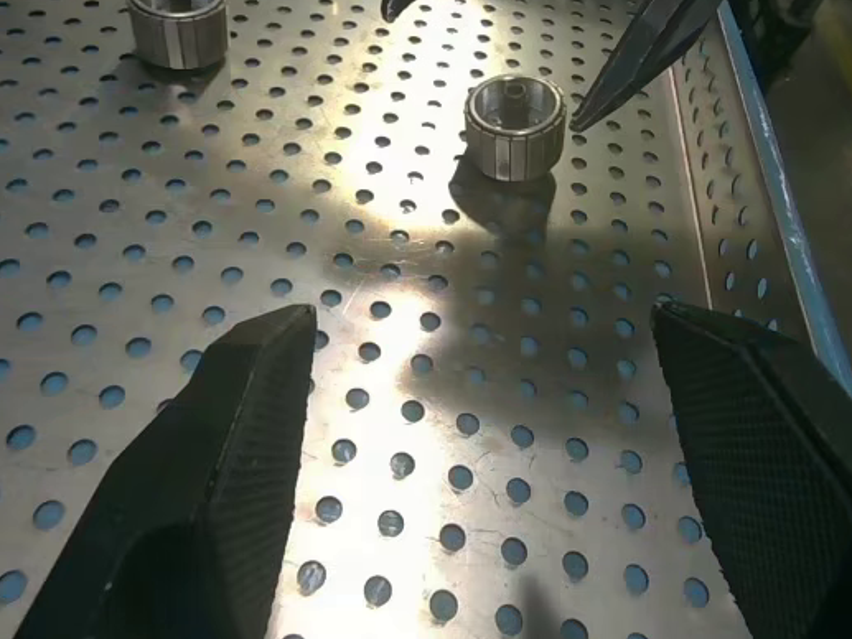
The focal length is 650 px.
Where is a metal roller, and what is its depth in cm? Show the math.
Pixel: (178, 17)
Edges: (132, 24), (226, 16)
Apparent size = sqrt((226 - 132)^2 + (24 - 16)^2) = 94 px
Actual size ≈ 3.4 cm
Distance from the camera = focal length * actual size / apparent size = 650 * 3.4 / 94 = 23.5 cm
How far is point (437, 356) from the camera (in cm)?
18.3
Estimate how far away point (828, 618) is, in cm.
6.3
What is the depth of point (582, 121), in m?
0.174
